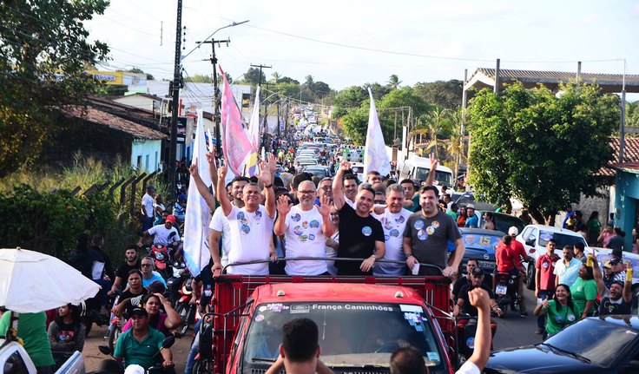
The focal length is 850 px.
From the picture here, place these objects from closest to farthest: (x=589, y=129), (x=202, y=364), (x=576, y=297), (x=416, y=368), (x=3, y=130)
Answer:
(x=416, y=368)
(x=202, y=364)
(x=576, y=297)
(x=3, y=130)
(x=589, y=129)

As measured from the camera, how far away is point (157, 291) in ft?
35.0

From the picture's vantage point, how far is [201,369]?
25.4 feet

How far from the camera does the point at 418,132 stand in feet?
215

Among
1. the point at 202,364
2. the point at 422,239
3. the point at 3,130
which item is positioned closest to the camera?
the point at 202,364

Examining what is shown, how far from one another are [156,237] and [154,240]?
10 centimetres

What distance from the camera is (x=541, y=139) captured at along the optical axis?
27.5 metres

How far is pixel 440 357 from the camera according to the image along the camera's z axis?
20.4 ft

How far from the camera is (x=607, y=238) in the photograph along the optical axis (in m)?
21.4

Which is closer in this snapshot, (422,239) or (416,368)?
(416,368)

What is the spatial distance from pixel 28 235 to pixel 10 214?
50 centimetres

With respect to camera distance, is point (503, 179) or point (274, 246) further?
point (503, 179)

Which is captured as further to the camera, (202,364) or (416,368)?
(202,364)

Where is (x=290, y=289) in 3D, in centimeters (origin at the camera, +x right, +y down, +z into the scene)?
(-23, 82, 678)

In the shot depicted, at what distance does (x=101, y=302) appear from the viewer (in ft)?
42.6

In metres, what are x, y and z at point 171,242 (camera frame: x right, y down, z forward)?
(-2.87, 1.08, 16.50)

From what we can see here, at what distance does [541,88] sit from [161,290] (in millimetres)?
21093

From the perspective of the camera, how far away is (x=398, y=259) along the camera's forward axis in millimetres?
9078

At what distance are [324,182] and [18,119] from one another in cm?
1586

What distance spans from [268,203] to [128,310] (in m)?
2.07

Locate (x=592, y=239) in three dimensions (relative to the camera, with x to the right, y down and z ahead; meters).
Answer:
(8.42, 1.61, 26.25)

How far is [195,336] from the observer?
9.41 meters

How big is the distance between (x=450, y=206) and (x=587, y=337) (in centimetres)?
1372
